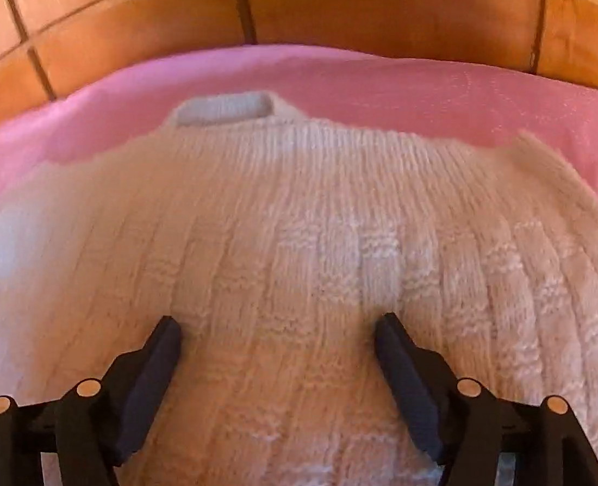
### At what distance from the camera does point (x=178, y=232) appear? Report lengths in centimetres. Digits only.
13.9

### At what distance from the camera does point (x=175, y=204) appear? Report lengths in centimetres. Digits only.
15.1

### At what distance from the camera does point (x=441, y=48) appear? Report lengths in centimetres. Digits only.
34.0

